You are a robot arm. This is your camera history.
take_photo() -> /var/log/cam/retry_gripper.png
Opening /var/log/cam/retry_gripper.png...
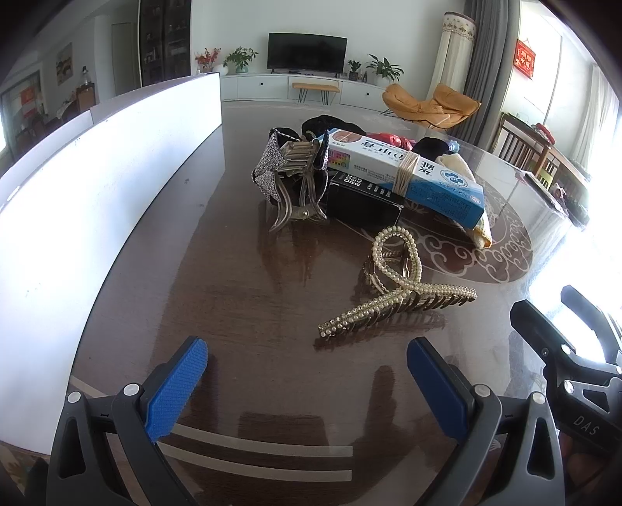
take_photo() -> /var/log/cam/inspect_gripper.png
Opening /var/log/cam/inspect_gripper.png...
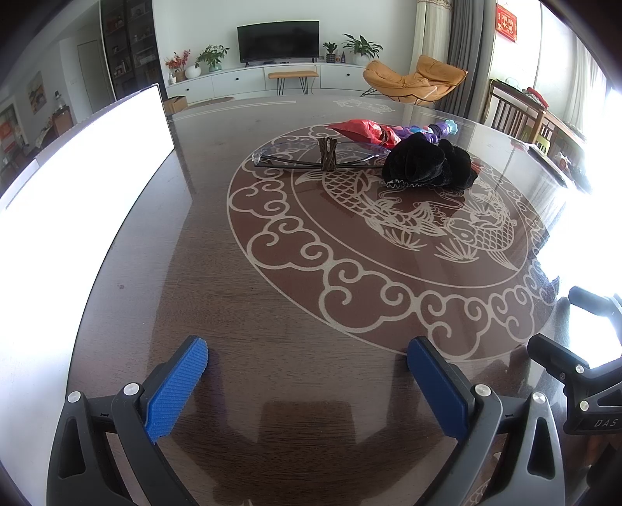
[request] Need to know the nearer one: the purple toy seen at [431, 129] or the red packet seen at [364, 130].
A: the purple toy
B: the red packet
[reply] B
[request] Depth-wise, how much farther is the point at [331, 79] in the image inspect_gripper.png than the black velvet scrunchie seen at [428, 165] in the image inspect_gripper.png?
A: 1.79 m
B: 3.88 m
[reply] A
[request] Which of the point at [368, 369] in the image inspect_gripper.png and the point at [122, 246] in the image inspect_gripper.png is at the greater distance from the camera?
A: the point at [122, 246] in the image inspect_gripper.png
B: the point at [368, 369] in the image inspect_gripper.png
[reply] A
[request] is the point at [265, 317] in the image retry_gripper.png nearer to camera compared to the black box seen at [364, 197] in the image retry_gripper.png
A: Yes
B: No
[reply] A
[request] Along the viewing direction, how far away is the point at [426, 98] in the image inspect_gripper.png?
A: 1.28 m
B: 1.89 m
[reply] A
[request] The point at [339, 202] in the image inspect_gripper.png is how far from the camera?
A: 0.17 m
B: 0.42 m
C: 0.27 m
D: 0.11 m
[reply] A
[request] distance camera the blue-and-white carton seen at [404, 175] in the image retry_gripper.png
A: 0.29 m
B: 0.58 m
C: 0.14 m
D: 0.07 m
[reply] C
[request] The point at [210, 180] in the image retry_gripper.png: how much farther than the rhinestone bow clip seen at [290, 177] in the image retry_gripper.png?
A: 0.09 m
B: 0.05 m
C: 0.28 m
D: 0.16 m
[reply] B
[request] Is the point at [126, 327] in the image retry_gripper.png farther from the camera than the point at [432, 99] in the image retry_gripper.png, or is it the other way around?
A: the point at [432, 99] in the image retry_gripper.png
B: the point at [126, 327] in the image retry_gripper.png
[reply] A
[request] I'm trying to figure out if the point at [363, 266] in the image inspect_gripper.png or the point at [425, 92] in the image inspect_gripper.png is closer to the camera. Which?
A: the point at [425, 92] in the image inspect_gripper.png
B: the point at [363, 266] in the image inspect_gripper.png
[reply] B
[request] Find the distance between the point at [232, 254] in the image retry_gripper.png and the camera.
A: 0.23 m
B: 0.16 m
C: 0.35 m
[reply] B
